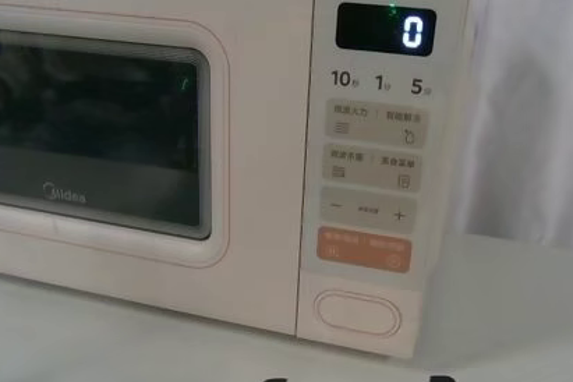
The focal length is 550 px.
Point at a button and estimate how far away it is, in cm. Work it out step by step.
Pixel: (347, 310)
Edges: (316, 305), (399, 320)
Size in pixels = sqrt((399 - 316)**2 + (320 - 305)**2) = 84 px
True size ~ 5.6 cm
Distance = focal length * true size / size in pixels = 550 * 5.6 / 84 = 36.7 cm
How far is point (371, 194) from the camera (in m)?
0.326
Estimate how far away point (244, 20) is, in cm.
30.7
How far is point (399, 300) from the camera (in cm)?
34.9
